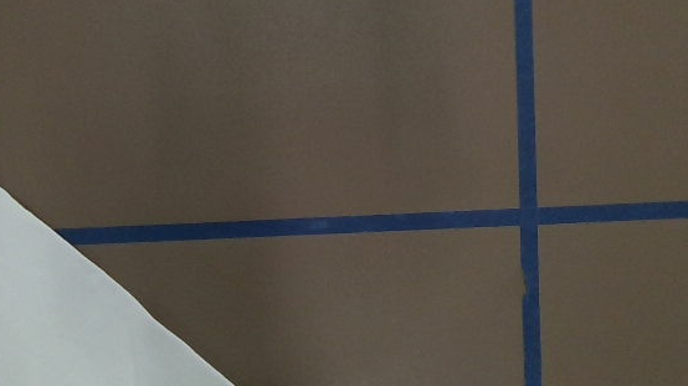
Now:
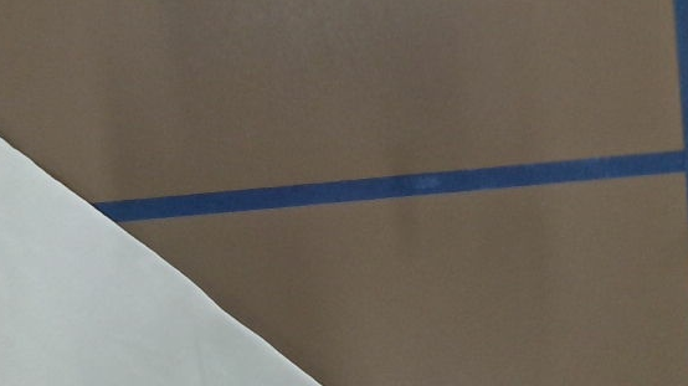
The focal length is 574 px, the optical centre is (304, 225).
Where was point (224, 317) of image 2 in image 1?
[154, 323]
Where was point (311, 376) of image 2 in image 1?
[221, 373]
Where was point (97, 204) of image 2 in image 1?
[58, 230]
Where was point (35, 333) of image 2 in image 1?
[5, 329]
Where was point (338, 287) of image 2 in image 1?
[245, 304]
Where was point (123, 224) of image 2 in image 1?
[78, 246]
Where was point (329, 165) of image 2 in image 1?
[242, 208]
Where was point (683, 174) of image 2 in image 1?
[518, 227]
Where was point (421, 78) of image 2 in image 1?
[316, 144]
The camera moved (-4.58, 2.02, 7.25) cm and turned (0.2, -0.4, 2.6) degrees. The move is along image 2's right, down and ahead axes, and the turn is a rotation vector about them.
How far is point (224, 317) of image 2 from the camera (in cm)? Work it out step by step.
Match in image 1: (154, 323)
Lens distortion: small
Without the rotation = (154, 323) rotated by (-0.2, 0.4, -2.6) degrees = (163, 331)
Shift in x = 163 − 224 = -61 px
Pixels from centre = 163 − 304 = -141 px
Depth = (focal length × move right − pixels from centre × move ahead) / shift = (574 × (-4.58) − (-141) × 7.25) / (-61) = (-2628.92 − (-1022.25)) / (-61) = -1606.67 / (-61) = 26.3 cm
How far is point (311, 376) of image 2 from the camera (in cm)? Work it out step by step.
Match in image 1: (221, 373)
Lens distortion: small
Without the rotation = (221, 373) rotated by (-0.2, 0.4, -2.6) degrees = (232, 379)
Shift in x = 232 − 311 = -79 px
Pixels from centre = 232 − 304 = -72 px
Depth = (focal length × move right − pixels from centre × move ahead) / shift = (574 × (-4.58) − (-72) × 7.25) / (-79) = (-2628.92 − (-522)) / (-79) = -2106.92 / (-79) = 26.7 cm
